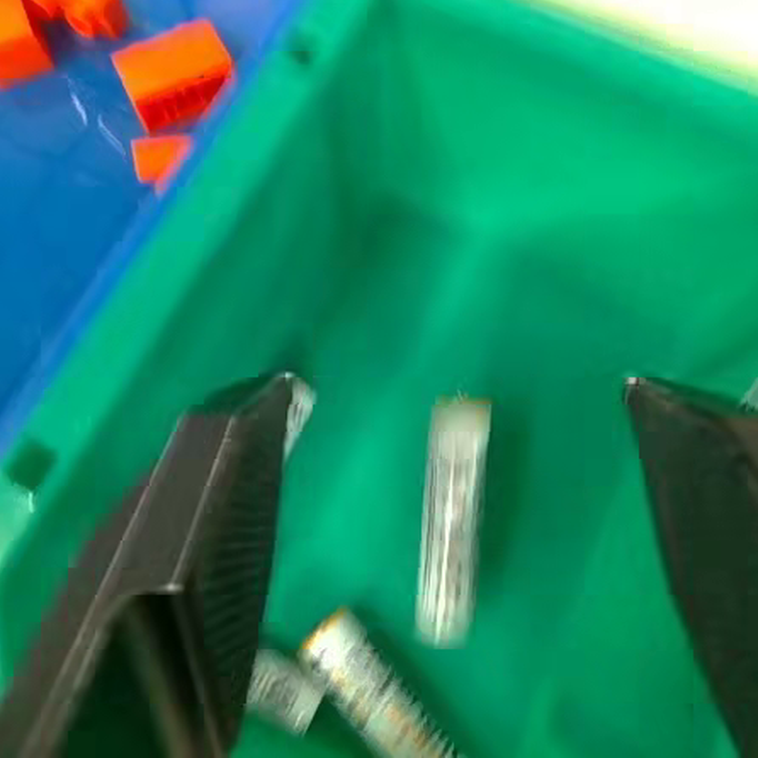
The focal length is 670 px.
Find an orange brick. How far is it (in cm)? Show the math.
Pixel: (172, 73)
Edges: (129, 97), (228, 52)
Span in pixels = sqrt((228 - 129)**2 + (97 - 52)**2) = 109 px
Physical span ~ 3.4 cm
Distance from the camera = focal length * physical span / span in pixels = 670 * 3.4 / 109 = 20.9 cm
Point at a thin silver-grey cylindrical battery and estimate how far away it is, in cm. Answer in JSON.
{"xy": [286, 694], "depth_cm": 15.3}
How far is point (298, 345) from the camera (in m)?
0.182
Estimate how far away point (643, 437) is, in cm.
9.6
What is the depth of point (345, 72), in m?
0.137
